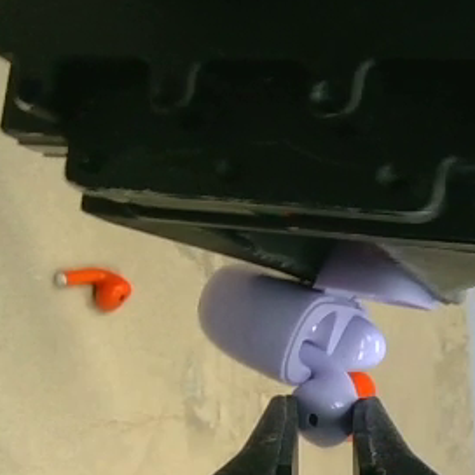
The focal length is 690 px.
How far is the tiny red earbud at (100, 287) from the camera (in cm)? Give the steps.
Real span ≈ 2.5 cm
Edges: (71, 270), (124, 301)
Apparent span = √((124 - 71)² + (301 - 270)²) = 61 px
Depth = focal length × real span / apparent span = 690 × 2.5 / 61 = 28.3 cm
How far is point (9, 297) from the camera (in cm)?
25.9
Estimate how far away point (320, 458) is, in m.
0.47
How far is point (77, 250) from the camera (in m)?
0.28
